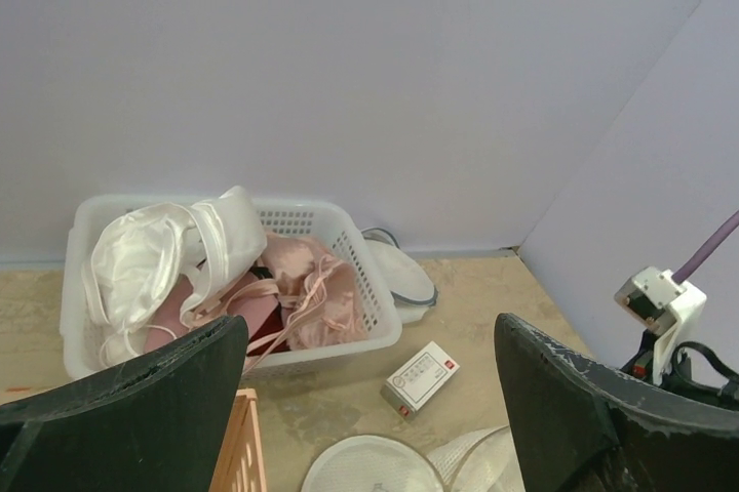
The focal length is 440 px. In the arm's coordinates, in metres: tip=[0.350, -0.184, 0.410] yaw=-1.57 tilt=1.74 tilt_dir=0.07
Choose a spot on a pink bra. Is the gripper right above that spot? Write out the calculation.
Pink bra: pixel (310, 286)
Spot straight below the gripper: below the image
Offset right in the image: about 0.000 m
Offset up in the image: about 0.260 m
Image right, in the arm's axes = (cos(yaw), sin(yaw)) = (cos(-1.57), sin(-1.57)) = (0.001, -1.000)
Image up, in the arm's axes = (-sin(yaw), cos(yaw)) = (1.000, 0.001)
Move = offset right * image right + offset up * image up = 0.000 * (0.001, -1.000) + 0.260 * (1.000, 0.001) = (0.260, 0.000) m
New position = tip + move = (0.350, -0.184) + (0.260, 0.000) = (0.610, -0.184) m
Distance to move = sqrt(0.260^2 + 0.000^2) = 0.260 m
Lined up (within 0.02 m)? 0.260 >= 0.02, so no
